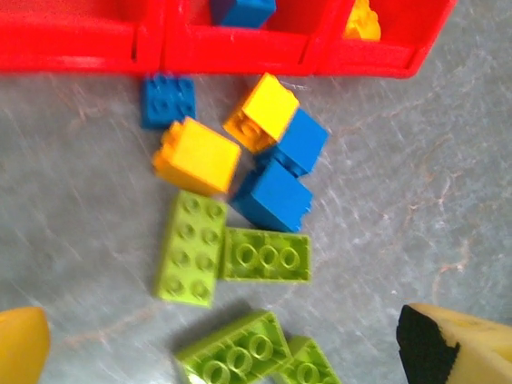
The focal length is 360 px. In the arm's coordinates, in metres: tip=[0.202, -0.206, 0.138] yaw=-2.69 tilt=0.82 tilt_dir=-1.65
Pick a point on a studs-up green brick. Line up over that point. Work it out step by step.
Studs-up green brick: at (194, 236)
Where the gripper would land: (117, 297)
Offset right in the picture ≈ 0.038 m
Offset up in the picture ≈ 0.035 m
Picture right, in the arm's axes = (cos(yaw), sin(yaw)) = (cos(-2.69), sin(-2.69)) = (-0.900, -0.436)
Picture up, in the arm's axes = (-sin(yaw), cos(yaw)) = (0.436, -0.900)
Move = offset right × picture right + offset up × picture up = 0.038 × (-0.900, -0.436) + 0.035 × (0.436, -0.900) = (-0.019, -0.048) m
New position = tip + move = (0.202, -0.206) + (-0.019, -0.048) = (0.183, -0.254) m
Length of the move = √((-0.019)² + (-0.048)²) = 0.052 m
Lined up before the move (within 0.02 m)? 0.052 ≥ 0.02, so no
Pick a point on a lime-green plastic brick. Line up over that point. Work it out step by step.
Lime-green plastic brick: at (256, 254)
Where the gripper would land: (117, 297)
Offset right in the picture ≈ 0.081 m
Offset up in the picture ≈ 0.025 m
Picture right, in the arm's axes = (cos(yaw), sin(yaw)) = (cos(-2.69), sin(-2.69)) = (-0.900, -0.436)
Picture up, in the arm's axes = (-sin(yaw), cos(yaw)) = (0.436, -0.900)
Move = offset right × picture right + offset up × picture up = 0.081 × (-0.900, -0.436) + 0.025 × (0.436, -0.900) = (-0.062, -0.058) m
New position = tip + move = (0.202, -0.206) + (-0.062, -0.058) = (0.140, -0.264) m
Length of the move = √((-0.062)² + (-0.058)²) = 0.085 m
Lined up before the move (within 0.02 m)? 0.085 ≥ 0.02, so no
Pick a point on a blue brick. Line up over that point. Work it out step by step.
Blue brick: at (242, 0)
Where the gripper would land: (117, 297)
Offset right in the picture ≈ 0.062 m
Offset up in the picture ≈ 0.190 m
Picture right, in the arm's axes = (cos(yaw), sin(yaw)) = (cos(-2.69), sin(-2.69)) = (-0.900, -0.436)
Picture up, in the arm's axes = (-sin(yaw), cos(yaw)) = (0.436, -0.900)
Move = offset right × picture right + offset up × picture up = 0.062 × (-0.900, -0.436) + 0.190 × (0.436, -0.900) = (0.027, -0.198) m
New position = tip + move = (0.202, -0.206) + (0.027, -0.198) = (0.229, -0.404) m
Length of the move = √(0.027² + (-0.198)²) = 0.200 m
Lined up before the move (within 0.02 m)? 0.200 ≥ 0.02, so no
